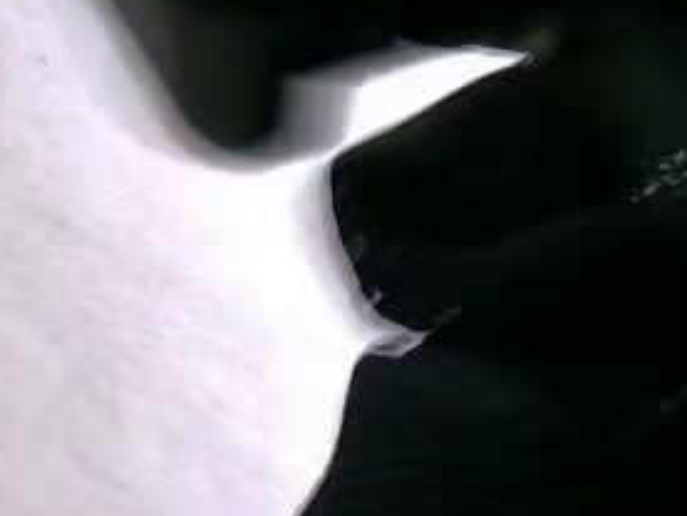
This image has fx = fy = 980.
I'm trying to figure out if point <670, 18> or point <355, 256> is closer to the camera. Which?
point <670, 18>
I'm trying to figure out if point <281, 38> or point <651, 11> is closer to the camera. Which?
point <651, 11>
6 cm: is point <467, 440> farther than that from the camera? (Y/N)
Y
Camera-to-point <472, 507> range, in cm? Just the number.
6.9
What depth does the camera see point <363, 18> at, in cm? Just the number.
8.6
